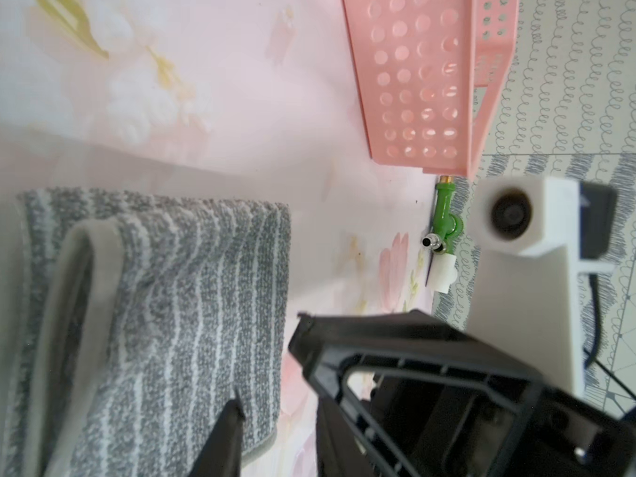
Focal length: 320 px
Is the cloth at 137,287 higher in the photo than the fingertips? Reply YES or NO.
YES
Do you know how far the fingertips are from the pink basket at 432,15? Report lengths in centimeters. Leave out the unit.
22.9
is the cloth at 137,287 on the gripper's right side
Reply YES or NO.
NO
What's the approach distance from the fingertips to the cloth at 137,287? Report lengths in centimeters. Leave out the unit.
2.2
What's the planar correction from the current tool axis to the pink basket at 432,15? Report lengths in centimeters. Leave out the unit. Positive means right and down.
[9.5, -11.4]
